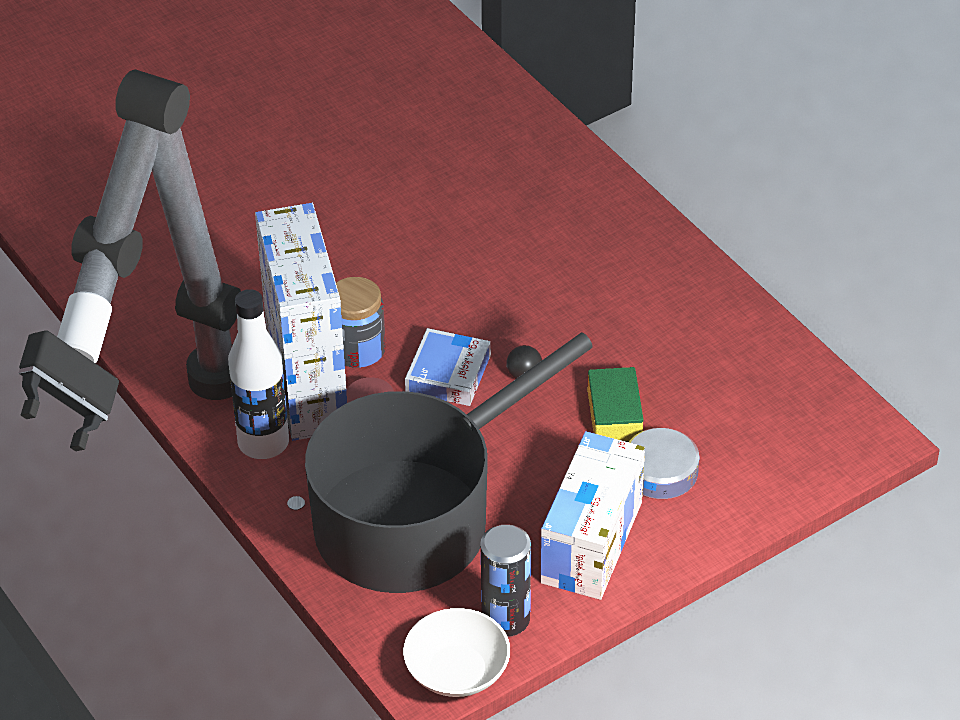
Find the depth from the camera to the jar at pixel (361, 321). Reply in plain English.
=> Somewhere near 9.8ft.
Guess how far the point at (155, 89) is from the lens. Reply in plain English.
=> Maybe 8.7ft.
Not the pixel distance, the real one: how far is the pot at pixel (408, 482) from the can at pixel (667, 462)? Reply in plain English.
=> Around 1.0ft, point to point.
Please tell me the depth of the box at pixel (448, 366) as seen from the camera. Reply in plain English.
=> Its depth is about 9.9ft.
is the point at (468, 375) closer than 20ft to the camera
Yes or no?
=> Yes
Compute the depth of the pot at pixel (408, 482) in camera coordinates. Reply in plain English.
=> I'd say 9.6ft.
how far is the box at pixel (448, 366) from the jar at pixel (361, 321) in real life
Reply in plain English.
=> 0.4ft or so.
